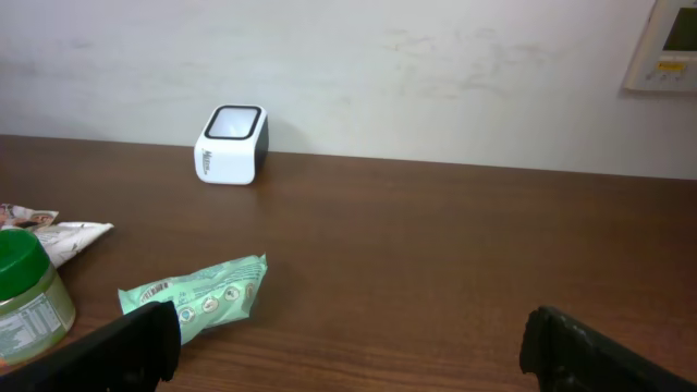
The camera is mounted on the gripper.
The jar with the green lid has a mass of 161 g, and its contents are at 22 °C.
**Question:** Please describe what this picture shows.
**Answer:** The picture shows a dark brown tabletop against a white wall, with a small white device, a pale green packet, a jar with a green lid and another packet on it, a wall-mounted unit at the upper right, and two black gripper fingers at the lower edge.

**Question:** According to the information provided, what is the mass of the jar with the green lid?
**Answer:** 161 g

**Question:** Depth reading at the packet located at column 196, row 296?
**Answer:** 28.1 cm

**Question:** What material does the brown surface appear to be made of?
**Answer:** Wood, or a wood-effect material

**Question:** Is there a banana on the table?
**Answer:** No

